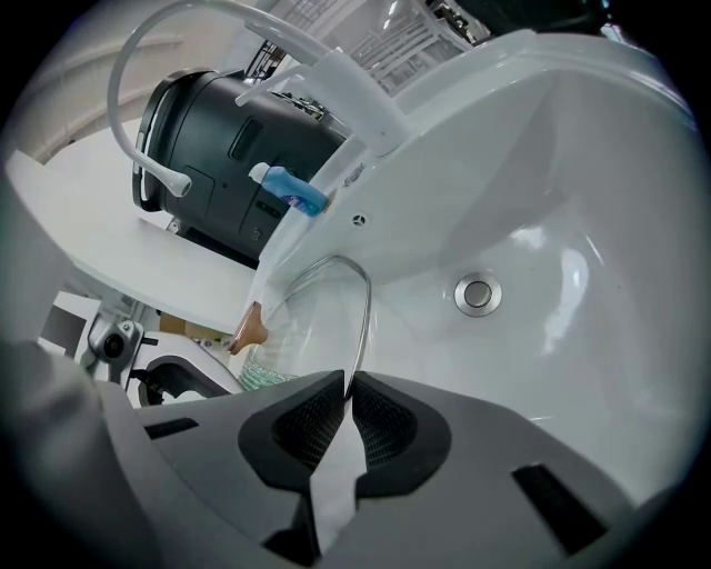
Input: Distance from camera to the spot at pixel (214,321) minus distance to the spot at pixel (376,301): what is it?
A: 11.0 centimeters B: 4.1 centimeters C: 6.7 centimeters D: 18.1 centimeters
Output: D
Input: Looking at this photo, would you say the spot at pixel (203,330) is nearer to the camera than the spot at pixel (277,182)?
A: Yes B: No
Output: B
Input: Where along the depth axis is the spot at pixel (207,378), counting from the camera?
A: 17.1 centimeters B: 53.3 centimeters C: 9.7 centimeters D: 30.2 centimeters
Output: C
Input: please estimate depth for the knob @ (249,326)
A: 36.1 centimeters B: 9.1 centimeters C: 18.1 centimeters
Output: C
Input: Tell me by how much the spot at pixel (200,298) is farther from the camera than the spot at pixel (266,178).
A: 24.9 centimeters B: 53.6 centimeters
Output: A
Input: Give an estimate of the distance between the knob @ (249,326) and the spot at pixel (266,178).
A: 88.6 centimeters B: 19.4 centimeters C: 41.4 centimeters D: 9.1 centimeters
Output: B
